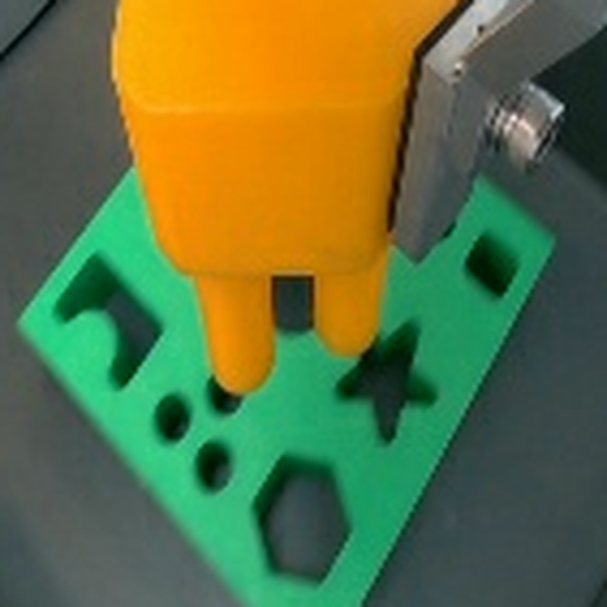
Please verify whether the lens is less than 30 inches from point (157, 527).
Yes
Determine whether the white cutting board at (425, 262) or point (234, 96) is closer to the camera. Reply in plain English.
I don't see any white cutting board in this image.
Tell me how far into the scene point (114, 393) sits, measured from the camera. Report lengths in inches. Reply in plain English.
Point (114, 393) lies at roughly 15.2 inches from the camera.
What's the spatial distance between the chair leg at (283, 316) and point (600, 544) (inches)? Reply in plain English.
This photo doesn't show any chair leg.
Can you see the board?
Yes
